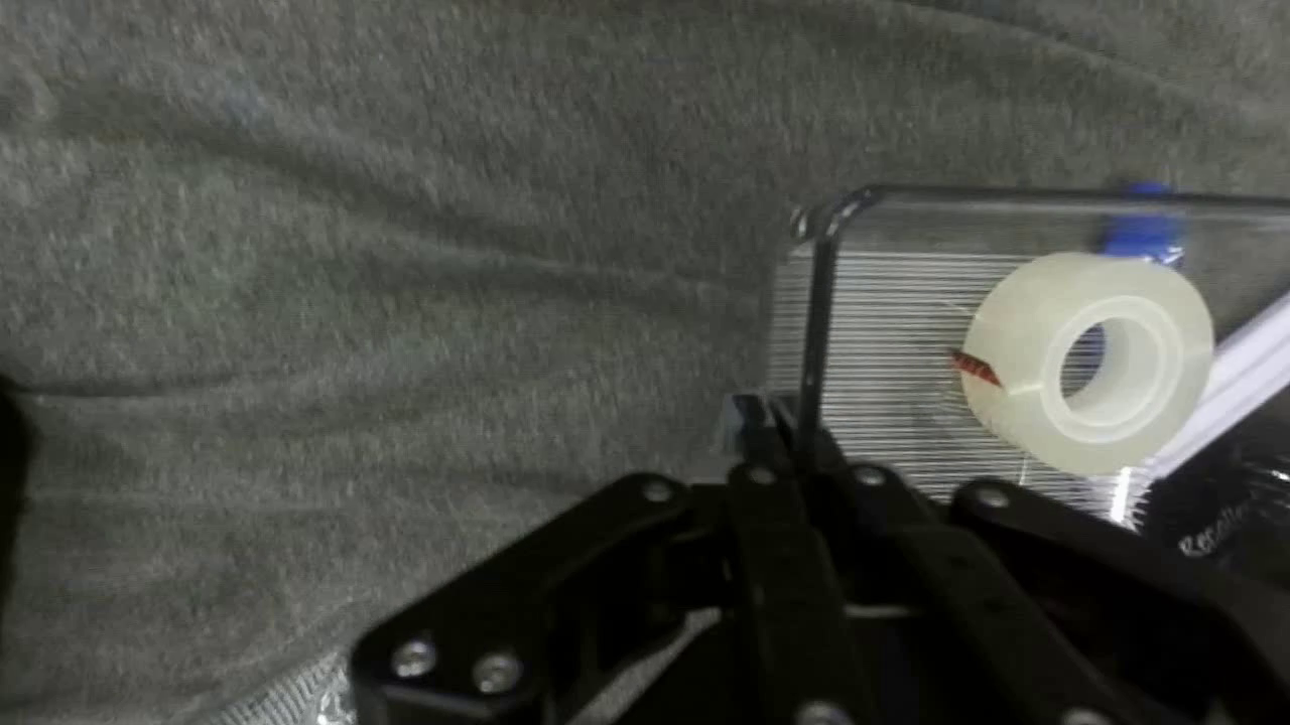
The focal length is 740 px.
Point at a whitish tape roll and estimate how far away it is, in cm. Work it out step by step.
Pixel: (1090, 431)
Endpoints: (969, 327), (1200, 393)
Apparent size = √((1200 - 969)² + (393 - 327)²) = 240 px
Actual size ≈ 6.3 cm
Distance from the camera = focal length · actual size / apparent size = 740 · 6.3 / 240 = 19.4 cm
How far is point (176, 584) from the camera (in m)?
0.235
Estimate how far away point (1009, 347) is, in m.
0.197
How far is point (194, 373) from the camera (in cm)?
22.6
